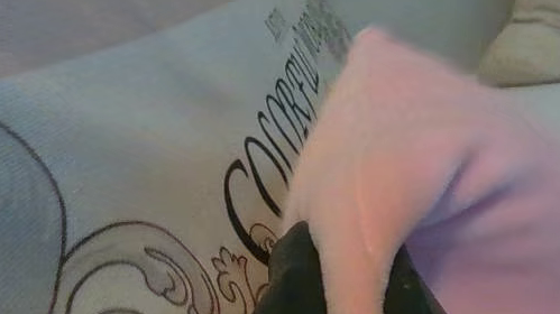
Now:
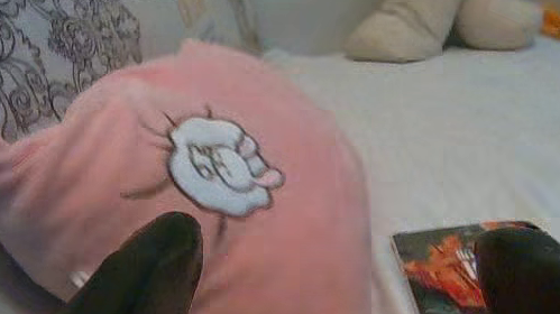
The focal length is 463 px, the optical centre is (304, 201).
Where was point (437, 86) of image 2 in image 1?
out of view
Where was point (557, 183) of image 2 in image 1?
out of view
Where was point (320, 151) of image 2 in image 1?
out of view
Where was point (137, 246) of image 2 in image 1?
on the gripper
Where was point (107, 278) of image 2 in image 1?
on the gripper
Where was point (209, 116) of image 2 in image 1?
out of view
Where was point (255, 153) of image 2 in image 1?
out of view
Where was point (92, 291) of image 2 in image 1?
on the gripper
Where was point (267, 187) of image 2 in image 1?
out of view
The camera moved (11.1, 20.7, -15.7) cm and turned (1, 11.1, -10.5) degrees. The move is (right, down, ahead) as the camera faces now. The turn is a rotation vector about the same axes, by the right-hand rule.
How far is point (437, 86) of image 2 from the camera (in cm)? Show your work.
In image 1: out of view, so can't triangulate
Depth ≈ 93.9 cm
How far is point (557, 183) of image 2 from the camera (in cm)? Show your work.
In image 1: out of view, so can't triangulate
Depth ≈ 58.1 cm
